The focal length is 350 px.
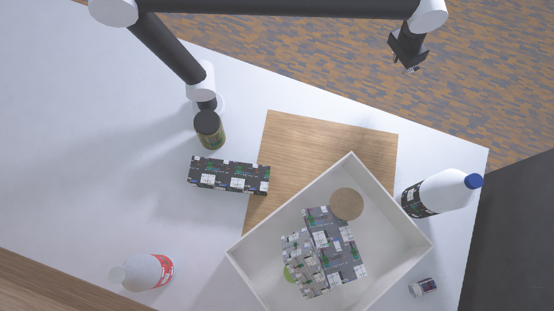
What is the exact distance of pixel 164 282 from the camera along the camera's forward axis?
817 mm

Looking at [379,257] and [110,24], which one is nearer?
[110,24]

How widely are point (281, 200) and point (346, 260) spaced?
238mm

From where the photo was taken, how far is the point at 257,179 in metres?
0.909

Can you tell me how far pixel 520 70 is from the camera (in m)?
1.926

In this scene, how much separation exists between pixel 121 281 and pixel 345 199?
53.5 centimetres

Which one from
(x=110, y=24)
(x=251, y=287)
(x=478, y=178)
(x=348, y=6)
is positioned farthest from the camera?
(x=251, y=287)

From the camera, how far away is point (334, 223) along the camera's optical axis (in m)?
0.868

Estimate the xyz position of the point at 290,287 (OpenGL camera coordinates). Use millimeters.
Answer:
(34, -339, -901)

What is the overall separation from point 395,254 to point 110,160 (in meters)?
0.820

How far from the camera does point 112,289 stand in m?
0.882

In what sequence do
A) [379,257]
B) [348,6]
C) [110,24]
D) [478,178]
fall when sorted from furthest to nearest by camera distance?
1. [379,257]
2. [478,178]
3. [348,6]
4. [110,24]

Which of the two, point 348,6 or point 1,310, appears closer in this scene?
point 348,6

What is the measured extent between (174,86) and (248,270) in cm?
57.6

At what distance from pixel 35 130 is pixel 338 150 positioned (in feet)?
2.826

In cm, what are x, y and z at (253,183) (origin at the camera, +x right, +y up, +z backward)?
(-6.0, -7.3, -90.6)

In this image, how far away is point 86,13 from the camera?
1.107m

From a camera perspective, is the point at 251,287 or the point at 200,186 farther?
the point at 200,186

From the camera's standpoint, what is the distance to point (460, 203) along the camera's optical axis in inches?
28.89

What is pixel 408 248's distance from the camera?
3.095ft

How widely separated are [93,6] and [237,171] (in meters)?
0.495

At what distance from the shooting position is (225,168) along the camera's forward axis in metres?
0.914

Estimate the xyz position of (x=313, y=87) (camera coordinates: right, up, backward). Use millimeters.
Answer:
(110, 207, -1071)
